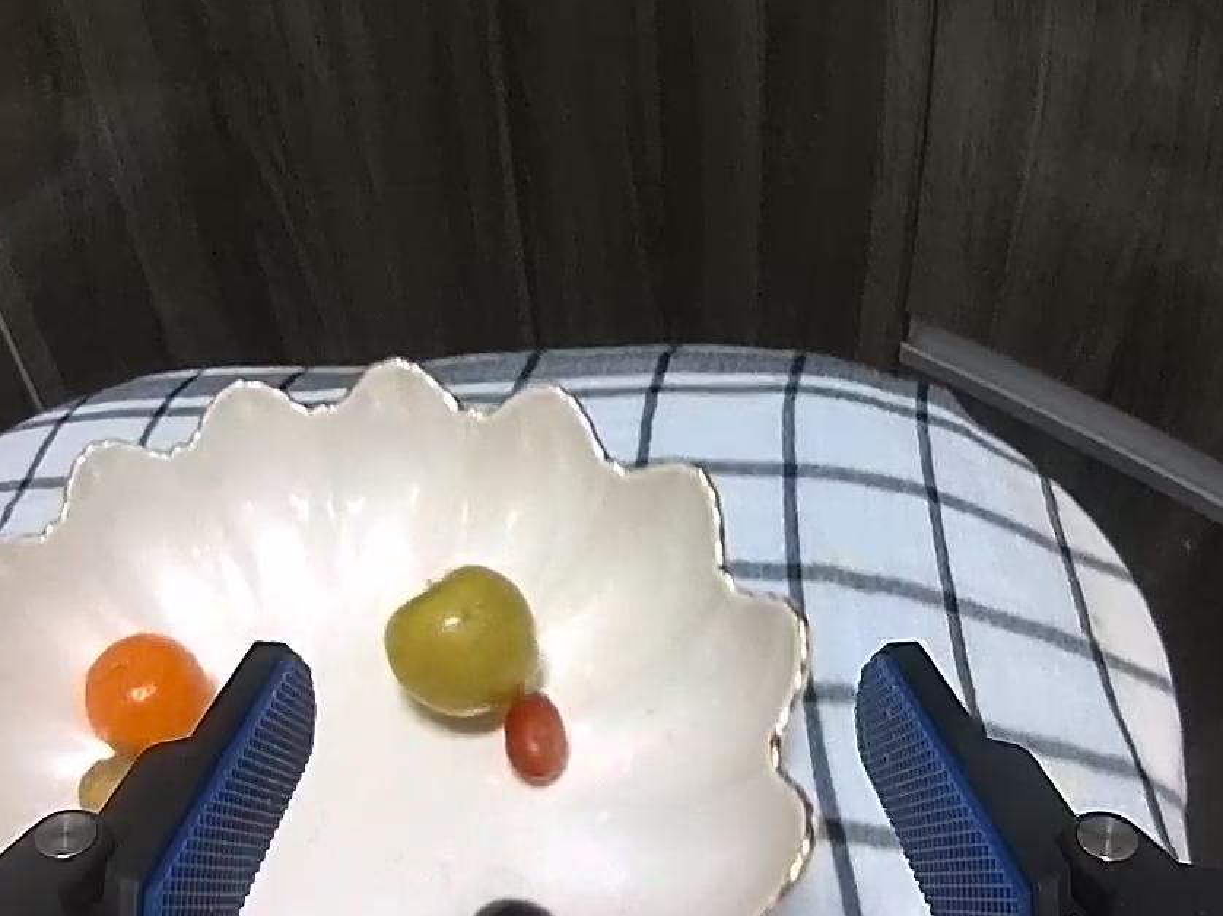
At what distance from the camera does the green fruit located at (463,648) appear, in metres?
It's 0.268 m away.
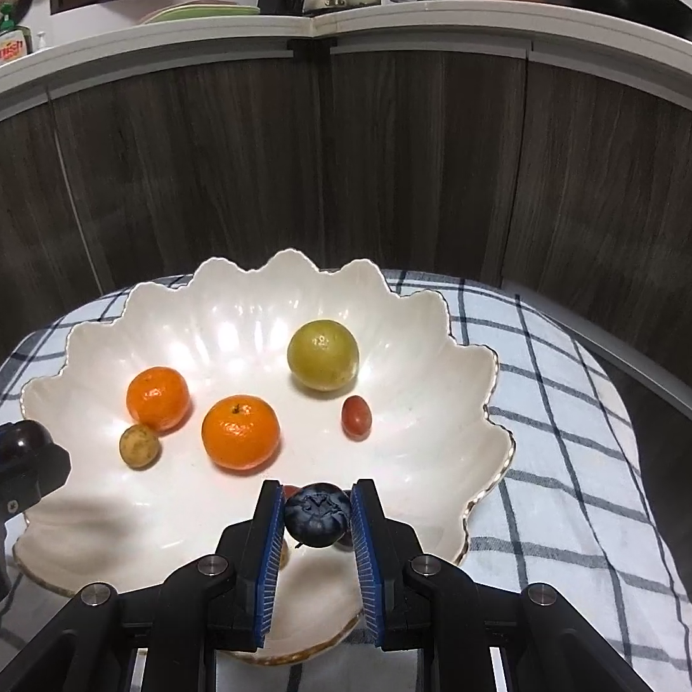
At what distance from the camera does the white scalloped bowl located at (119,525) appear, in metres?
It's 0.198 m away.
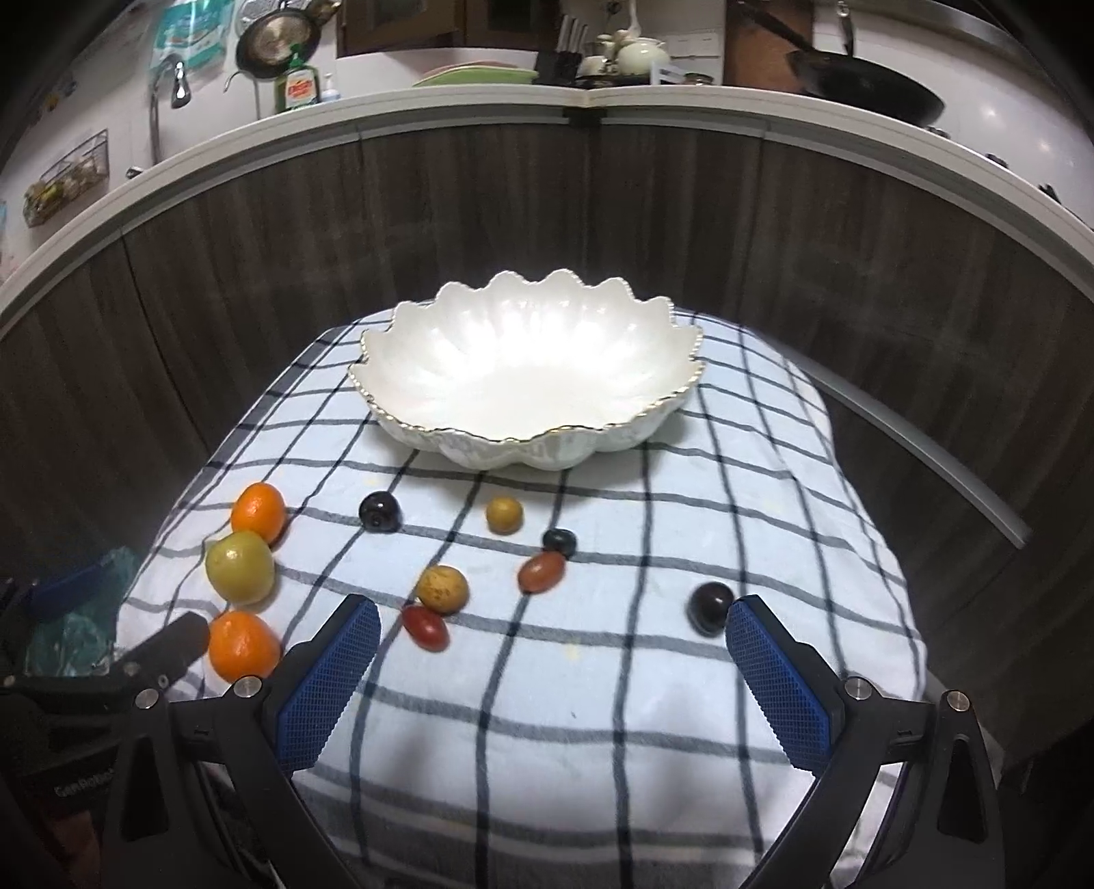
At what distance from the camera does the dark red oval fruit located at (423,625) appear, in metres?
It's 0.200 m away.
